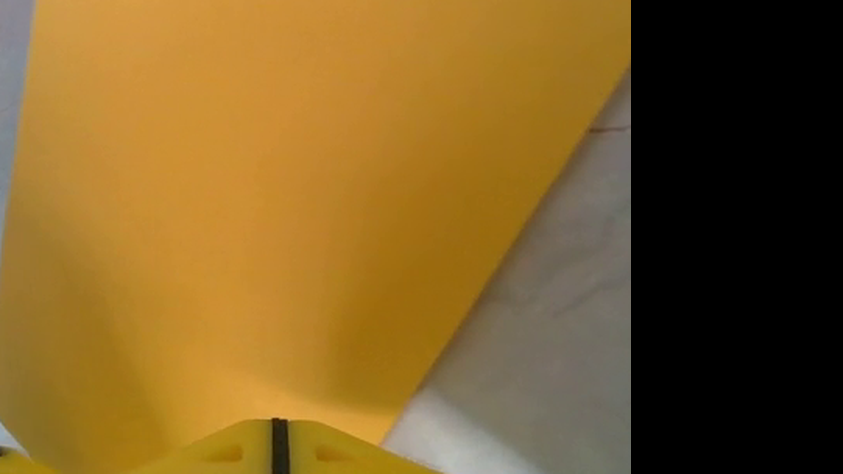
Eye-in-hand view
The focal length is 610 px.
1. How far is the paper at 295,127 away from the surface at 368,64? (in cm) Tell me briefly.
roughly 1.6 centimetres
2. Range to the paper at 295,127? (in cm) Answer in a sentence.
It's roughly 9.8 centimetres from the lens.
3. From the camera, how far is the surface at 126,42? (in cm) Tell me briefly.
Estimated at 10.4 centimetres.
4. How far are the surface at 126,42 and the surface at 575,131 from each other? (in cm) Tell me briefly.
Just about 7.3 centimetres.
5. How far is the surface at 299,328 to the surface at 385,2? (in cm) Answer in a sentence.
I get 5.7 centimetres.
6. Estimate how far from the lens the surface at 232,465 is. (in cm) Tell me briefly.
About 7.6 centimetres from the camera.
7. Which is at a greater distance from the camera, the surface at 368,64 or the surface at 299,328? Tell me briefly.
The surface at 299,328.
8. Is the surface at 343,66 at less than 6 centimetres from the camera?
Nope.
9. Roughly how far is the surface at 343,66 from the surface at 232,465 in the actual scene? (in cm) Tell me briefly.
Around 5.7 centimetres.
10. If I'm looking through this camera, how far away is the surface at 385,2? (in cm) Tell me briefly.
About 8.4 centimetres.
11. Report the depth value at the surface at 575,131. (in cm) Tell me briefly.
About 7.9 centimetres.
